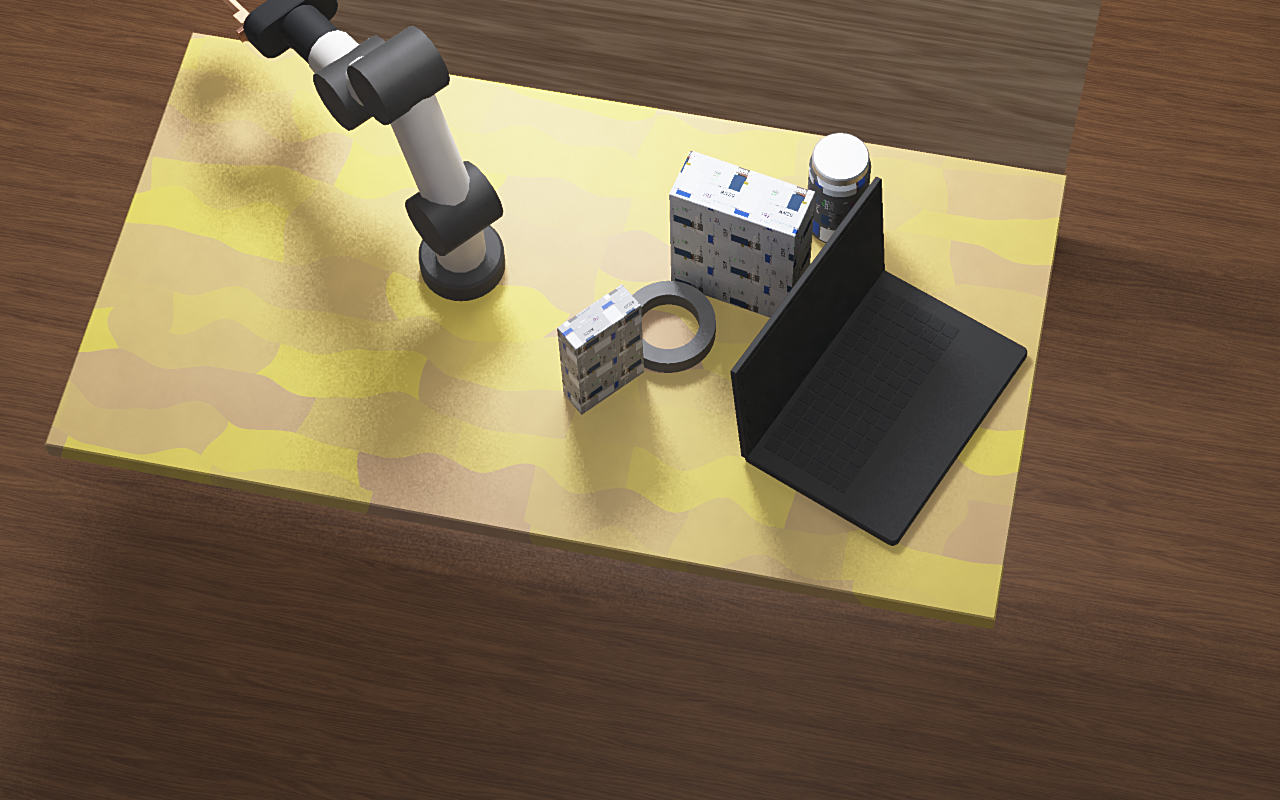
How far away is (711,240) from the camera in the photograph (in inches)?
122.30

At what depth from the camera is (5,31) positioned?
4.303m

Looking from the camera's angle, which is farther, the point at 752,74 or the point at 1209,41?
the point at 1209,41

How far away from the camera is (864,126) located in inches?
153.35

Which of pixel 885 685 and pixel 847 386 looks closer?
pixel 847 386

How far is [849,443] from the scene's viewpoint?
3.110 metres

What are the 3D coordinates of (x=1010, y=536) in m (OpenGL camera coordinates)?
(0.538, -0.198, -3.833)

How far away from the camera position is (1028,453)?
3896 millimetres

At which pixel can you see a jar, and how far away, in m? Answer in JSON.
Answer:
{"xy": [837, 180], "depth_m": 3.128}

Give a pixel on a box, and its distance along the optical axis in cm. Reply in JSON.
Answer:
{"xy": [738, 233], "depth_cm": 306.8}

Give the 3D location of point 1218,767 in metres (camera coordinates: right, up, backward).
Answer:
(0.802, -0.509, -3.658)

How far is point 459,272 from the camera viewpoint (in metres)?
3.207

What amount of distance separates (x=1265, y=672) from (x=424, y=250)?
1.372 meters

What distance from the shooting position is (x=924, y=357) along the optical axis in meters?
3.163

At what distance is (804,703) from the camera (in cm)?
371.7

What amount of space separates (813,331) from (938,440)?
7.71 inches

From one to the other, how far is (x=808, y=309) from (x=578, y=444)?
1.053 ft

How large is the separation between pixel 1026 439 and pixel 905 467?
0.854 metres

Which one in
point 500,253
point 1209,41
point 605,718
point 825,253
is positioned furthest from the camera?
point 1209,41
